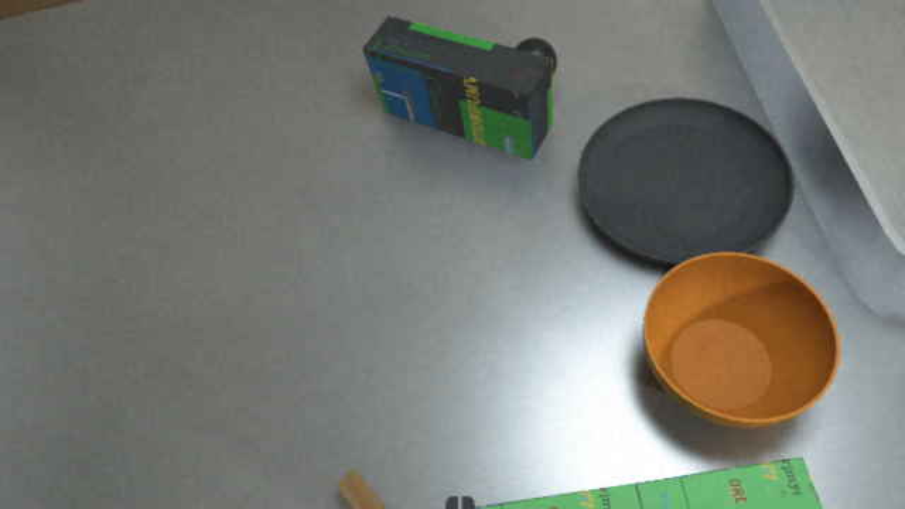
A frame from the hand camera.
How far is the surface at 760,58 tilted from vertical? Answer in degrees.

Around 0°.

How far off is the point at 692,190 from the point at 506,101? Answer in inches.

Around 6 in.

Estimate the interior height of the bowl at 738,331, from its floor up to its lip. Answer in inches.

Around 2 in.

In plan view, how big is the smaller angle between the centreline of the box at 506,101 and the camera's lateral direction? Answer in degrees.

Around 28°.

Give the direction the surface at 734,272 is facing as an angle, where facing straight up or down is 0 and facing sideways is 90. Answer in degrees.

Around 76°.

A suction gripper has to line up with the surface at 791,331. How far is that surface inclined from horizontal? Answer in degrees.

Around 61°.

